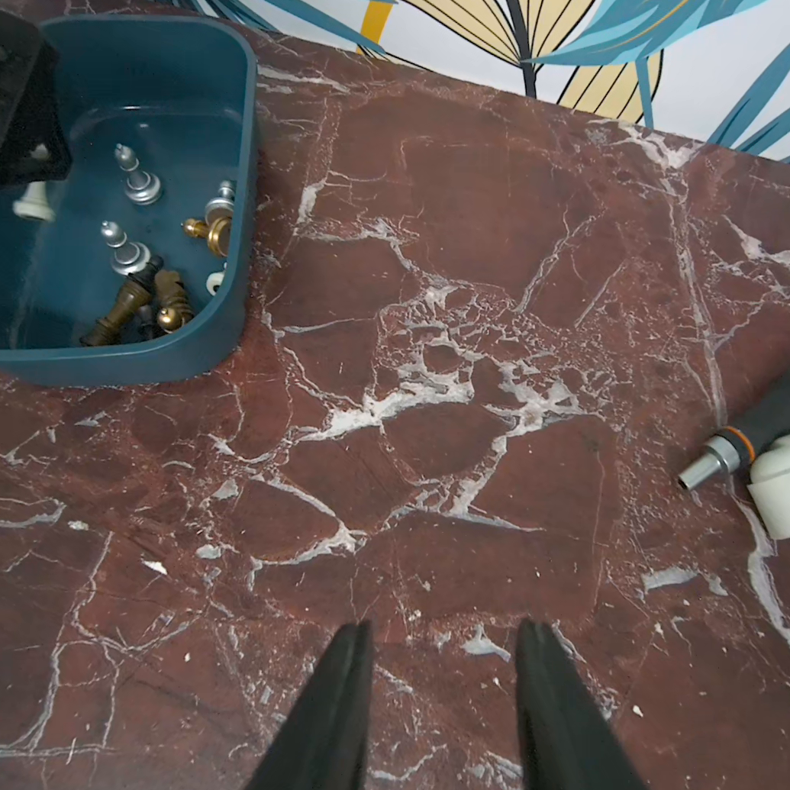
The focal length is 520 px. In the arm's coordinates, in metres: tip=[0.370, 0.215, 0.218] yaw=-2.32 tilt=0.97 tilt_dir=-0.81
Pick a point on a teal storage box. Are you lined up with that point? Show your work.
Teal storage box: at (14, 283)
Going straight down, the gripper lands at: (408, 656)
Gap right in the image ≈ -0.258 m
Gap up in the image ≈ 0.189 m
Image right, in the arm's axes = (cos(yaw), sin(yaw)) = (cos(-2.32), sin(-2.32)) = (-0.681, -0.732)
Image up, in the arm's axes = (-sin(yaw), cos(yaw)) = (0.732, -0.681)
Move = gap right × image right + gap up × image up = -0.258 × (-0.681, -0.732) + 0.189 × (0.732, -0.681) = (0.314, 0.060) m
Goal = tip + move = (0.370, 0.215) + (0.314, 0.060) = (0.684, 0.275) m
Distance to move = √(0.314² + 0.060²) = 0.320 m
Lined up (within 0.02 m)? 0.320 ≥ 0.02, so no
